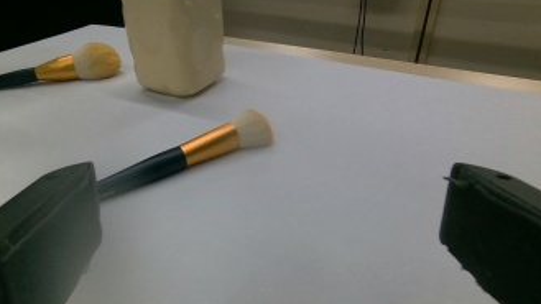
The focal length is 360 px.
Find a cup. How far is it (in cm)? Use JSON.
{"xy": [171, 2], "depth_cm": 31.6}
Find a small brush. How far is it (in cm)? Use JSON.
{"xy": [94, 64], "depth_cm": 42.0}
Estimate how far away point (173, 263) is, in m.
0.20
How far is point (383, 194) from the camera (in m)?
0.23
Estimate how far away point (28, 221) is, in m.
0.06
